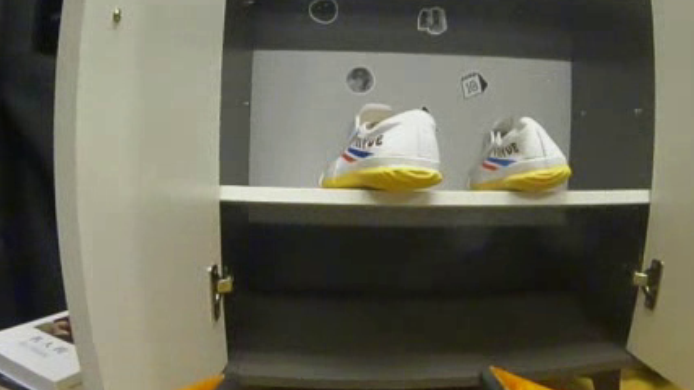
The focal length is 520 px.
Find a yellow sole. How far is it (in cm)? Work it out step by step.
Location: (397, 177)
Edge pixels: (327, 178), (442, 178)
Span in the image = 442 - 327 = 115 px
Real span ≈ 12.0 cm
Depth = focal length * real span / span in the image = 520 * 12.0 / 115 = 54.3 cm
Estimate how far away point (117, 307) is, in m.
0.290
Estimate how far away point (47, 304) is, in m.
0.883
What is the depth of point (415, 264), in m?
0.774
